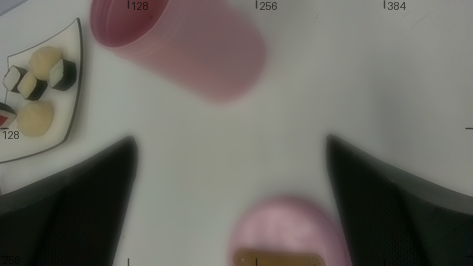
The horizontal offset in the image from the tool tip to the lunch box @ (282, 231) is 4.3 centimetres right.
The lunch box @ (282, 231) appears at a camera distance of 28.2 centimetres.
